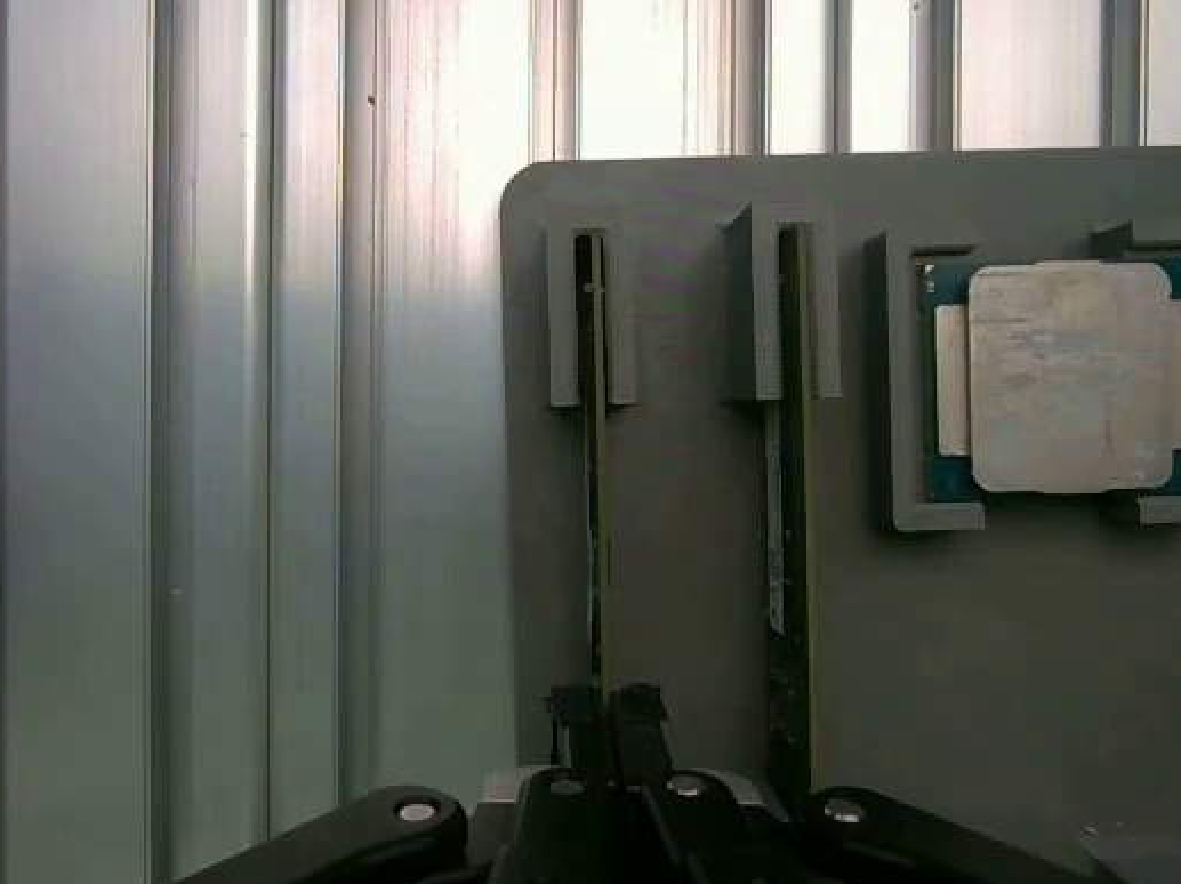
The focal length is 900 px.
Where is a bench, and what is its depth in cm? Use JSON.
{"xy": [279, 428], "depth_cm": 18.8}
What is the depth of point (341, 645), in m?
0.188
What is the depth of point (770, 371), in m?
0.159
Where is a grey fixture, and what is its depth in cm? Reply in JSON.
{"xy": [965, 652], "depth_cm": 18.0}
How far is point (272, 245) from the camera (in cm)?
18.9
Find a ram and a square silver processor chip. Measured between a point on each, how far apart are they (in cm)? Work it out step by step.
Ram: at (597, 519), depth ≈ 17.0 cm
Square silver processor chip: at (1065, 375), depth ≈ 16.6 cm
Offset across the image ≈ 9.1 cm
Depth offset = 17.0 - 16.6 = 0.4 cm
Distance = √(offset across the image² + depth offset²) = √(9.1² + 0.4²) = 9.1 cm
